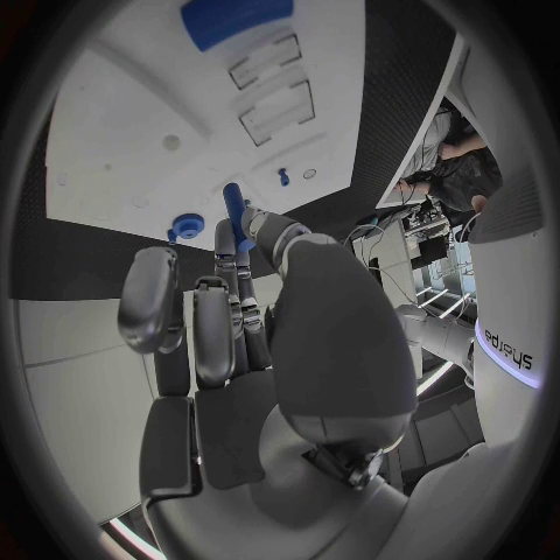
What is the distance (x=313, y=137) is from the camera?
0.549 feet

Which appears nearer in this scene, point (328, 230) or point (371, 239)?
point (328, 230)

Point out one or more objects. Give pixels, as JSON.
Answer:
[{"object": "short blue peg", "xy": [233, 209]}]

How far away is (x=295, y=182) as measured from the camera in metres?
0.248

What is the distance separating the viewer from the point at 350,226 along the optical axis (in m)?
0.650

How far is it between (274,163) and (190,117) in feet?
0.394

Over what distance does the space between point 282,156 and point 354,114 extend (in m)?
0.105

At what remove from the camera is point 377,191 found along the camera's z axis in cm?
36.7

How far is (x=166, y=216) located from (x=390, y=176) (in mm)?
489

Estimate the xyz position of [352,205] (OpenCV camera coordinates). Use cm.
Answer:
(23.2, -17.7, 42.9)

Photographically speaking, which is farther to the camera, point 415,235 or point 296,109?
point 415,235

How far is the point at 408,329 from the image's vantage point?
334 millimetres

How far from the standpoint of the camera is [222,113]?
11.3 cm

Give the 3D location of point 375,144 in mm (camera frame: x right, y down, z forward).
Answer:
(163, -179, 194)

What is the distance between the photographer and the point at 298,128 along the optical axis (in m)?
0.152

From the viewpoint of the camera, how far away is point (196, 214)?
0.248 m

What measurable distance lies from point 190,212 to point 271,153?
0.525 ft
